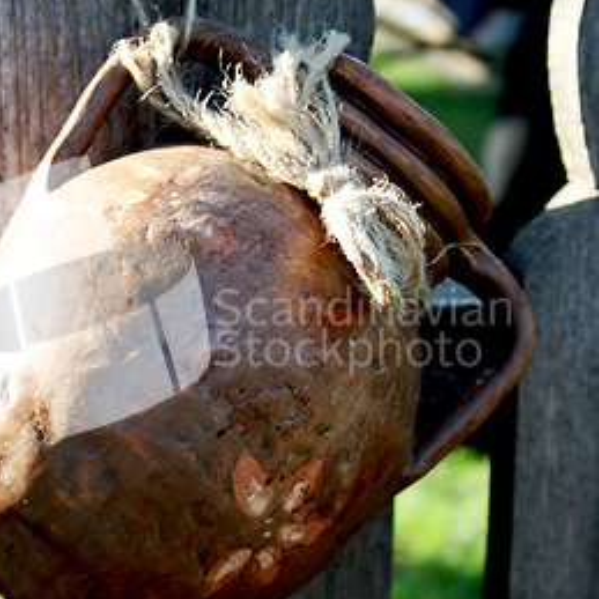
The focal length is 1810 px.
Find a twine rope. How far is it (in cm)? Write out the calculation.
Position in the image: (297, 153)
Endpoints: (158, 24), (429, 287)
Apparent size = sqrt((429 - 158)**2 + (287 - 24)**2) = 378 px
Physical size ~ 9.7 cm
Depth = focal length * physical size / apparent size = 1810 * 9.7 / 378 = 46.4 cm
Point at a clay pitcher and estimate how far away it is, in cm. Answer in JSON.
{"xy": [183, 380], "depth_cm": 44.3}
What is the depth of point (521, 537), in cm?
58.1
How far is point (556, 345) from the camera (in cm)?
57.6
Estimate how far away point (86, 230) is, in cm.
45.3
